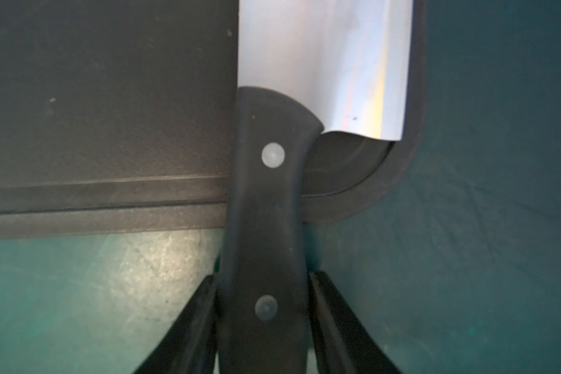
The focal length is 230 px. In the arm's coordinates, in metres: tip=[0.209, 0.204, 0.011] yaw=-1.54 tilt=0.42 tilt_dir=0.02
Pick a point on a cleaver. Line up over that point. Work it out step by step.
Cleaver: pixel (326, 25)
Going straight down, the gripper lands at: (260, 294)
Error right in the image ≈ 0.024 m
Error up in the image ≈ 0.100 m
Image right, in the arm's axes = (cos(yaw), sin(yaw)) = (cos(-1.54), sin(-1.54)) = (0.031, -1.000)
Image up, in the arm's axes = (-sin(yaw), cos(yaw)) = (1.000, 0.031)
Move = error right · image right + error up · image up = 0.024 · (0.031, -1.000) + 0.100 · (1.000, 0.031) = (0.101, -0.021) m
Goal = tip + move = (0.209, 0.204) + (0.101, -0.021) = (0.310, 0.183) m
Distance to move = √(0.101² + (-0.021)²) = 0.103 m
Already lined up (within 0.02 m)? 0.103 ≥ 0.02, so no
